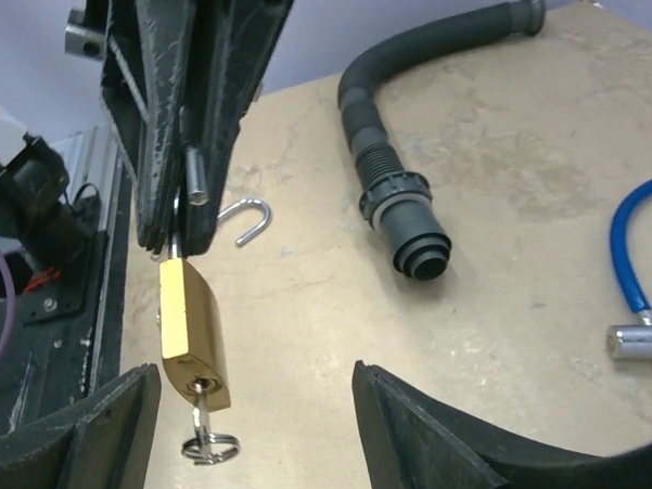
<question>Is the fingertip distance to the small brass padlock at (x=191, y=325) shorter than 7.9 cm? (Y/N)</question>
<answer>Y.</answer>
